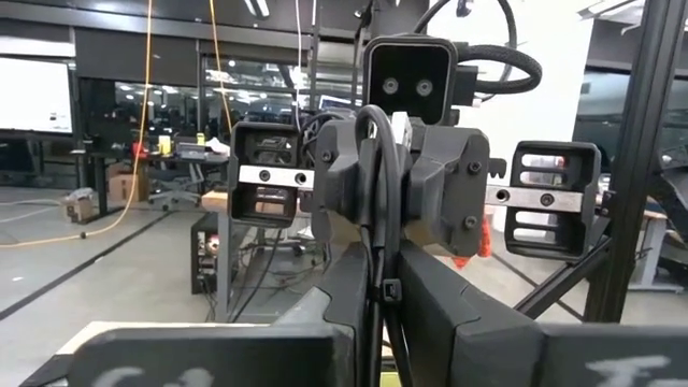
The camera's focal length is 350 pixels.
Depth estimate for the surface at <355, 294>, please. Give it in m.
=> Estimated at 0.071 m.
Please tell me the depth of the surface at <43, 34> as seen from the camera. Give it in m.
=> The surface at <43, 34> sits about 3.703 m away.
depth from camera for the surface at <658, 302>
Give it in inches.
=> I'd say 109.5 in.
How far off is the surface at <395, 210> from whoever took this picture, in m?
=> Maybe 0.097 m.
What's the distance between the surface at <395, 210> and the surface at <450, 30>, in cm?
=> I'd say 450.1 cm.
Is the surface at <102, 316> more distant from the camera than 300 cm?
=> no
